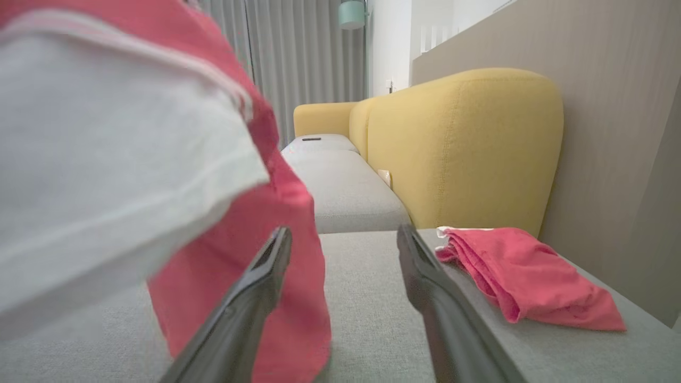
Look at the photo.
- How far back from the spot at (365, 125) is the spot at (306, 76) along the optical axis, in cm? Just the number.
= 180.3
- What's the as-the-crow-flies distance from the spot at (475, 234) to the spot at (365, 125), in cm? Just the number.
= 147.8
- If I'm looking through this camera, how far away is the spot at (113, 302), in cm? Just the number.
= 30.9
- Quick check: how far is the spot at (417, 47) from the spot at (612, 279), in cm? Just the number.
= 165.9
